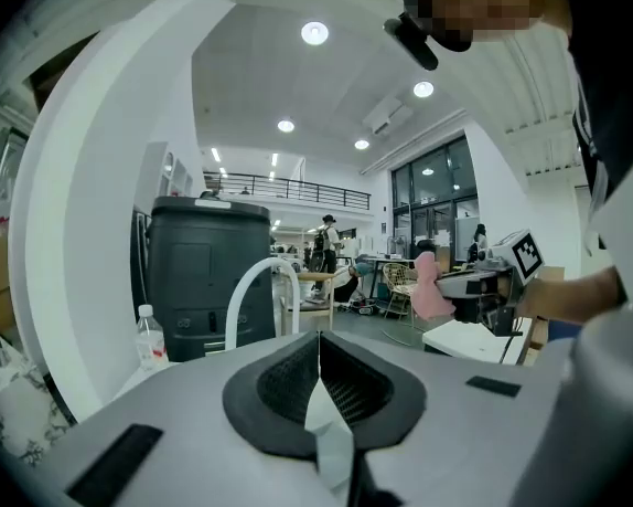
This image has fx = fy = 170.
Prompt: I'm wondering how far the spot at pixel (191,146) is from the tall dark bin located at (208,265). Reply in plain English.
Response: Around 3.0m, point to point.

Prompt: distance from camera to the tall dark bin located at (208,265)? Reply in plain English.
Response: Close to 0.6m.

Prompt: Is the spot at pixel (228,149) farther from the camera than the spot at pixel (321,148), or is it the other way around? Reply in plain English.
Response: Probably the spot at pixel (321,148).

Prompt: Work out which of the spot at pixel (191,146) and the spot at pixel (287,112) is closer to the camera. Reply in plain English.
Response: The nearer one is the spot at pixel (191,146).

